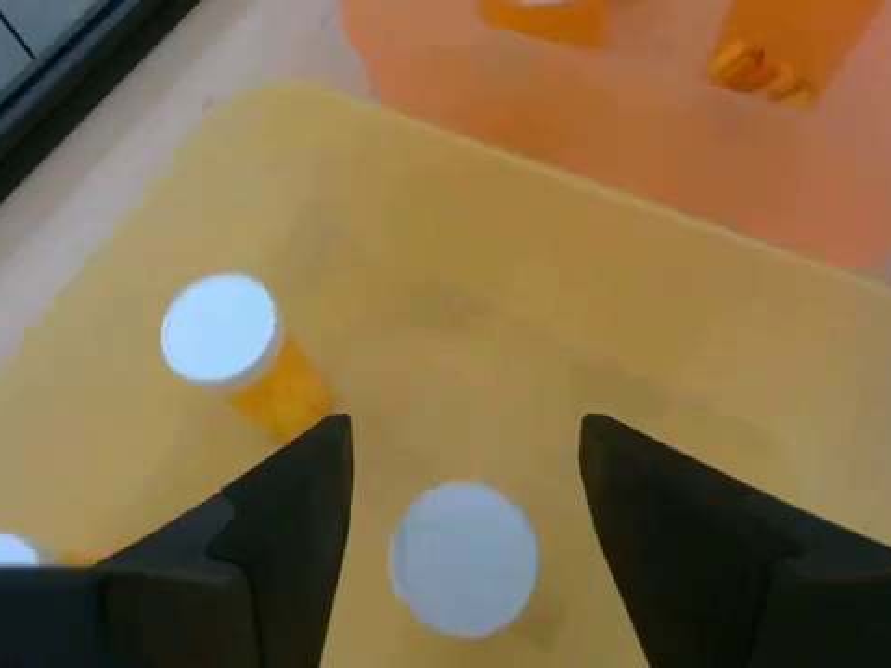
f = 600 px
Q: Left or right of the claw is the round white caps located at (219,329)?
A: left
Q: What advance is still needed to bring the fingertips level with the round white caps located at (219,329)? Report lengths in metres. Leave out the unit.
A: 0.026
